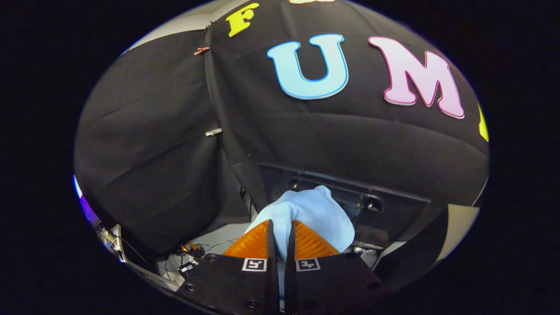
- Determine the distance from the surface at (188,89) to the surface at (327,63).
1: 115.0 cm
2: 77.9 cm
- 2
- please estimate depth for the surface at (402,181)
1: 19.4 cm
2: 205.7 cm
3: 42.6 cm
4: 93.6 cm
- 3
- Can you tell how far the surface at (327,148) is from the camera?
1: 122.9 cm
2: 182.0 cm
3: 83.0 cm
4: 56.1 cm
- 4
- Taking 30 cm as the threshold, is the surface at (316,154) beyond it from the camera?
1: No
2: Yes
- 2
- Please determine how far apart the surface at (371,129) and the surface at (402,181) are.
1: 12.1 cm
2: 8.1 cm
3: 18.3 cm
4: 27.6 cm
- 4
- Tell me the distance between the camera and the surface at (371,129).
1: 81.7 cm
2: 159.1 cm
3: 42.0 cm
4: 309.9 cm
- 3
